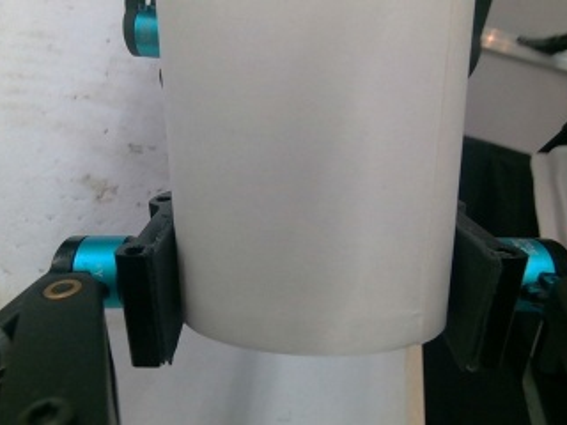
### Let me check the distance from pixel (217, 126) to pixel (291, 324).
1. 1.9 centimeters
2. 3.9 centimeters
2

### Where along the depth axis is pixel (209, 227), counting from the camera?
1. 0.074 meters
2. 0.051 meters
1

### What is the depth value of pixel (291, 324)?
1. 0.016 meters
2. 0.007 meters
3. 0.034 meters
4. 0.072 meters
4

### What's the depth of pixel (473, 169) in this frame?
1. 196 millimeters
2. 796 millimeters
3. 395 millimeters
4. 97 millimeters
3

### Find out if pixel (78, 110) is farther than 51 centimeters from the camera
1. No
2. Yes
1

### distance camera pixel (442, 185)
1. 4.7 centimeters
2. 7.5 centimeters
2

